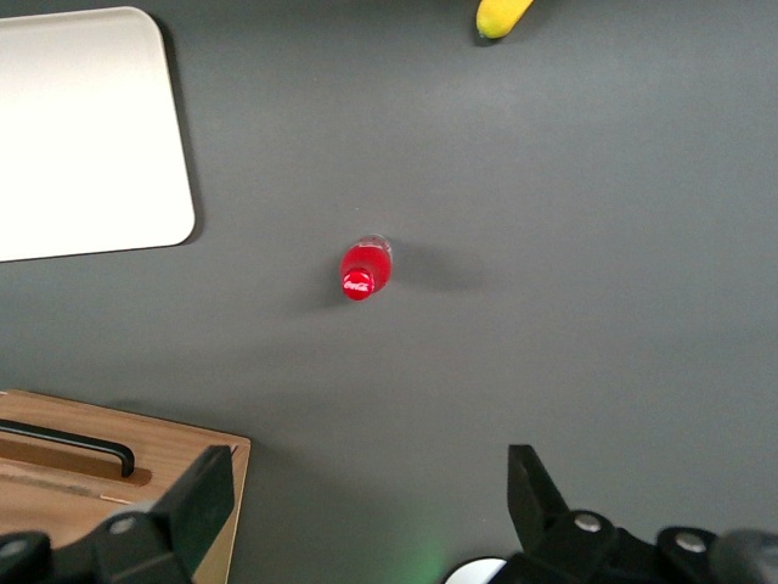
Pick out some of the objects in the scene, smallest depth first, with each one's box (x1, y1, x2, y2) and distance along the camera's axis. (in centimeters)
1. red coca-cola bottle: [340, 235, 391, 301], 42.5 cm
2. wooden box: [0, 391, 250, 584], 45.7 cm
3. white tray: [0, 7, 194, 262], 54.4 cm

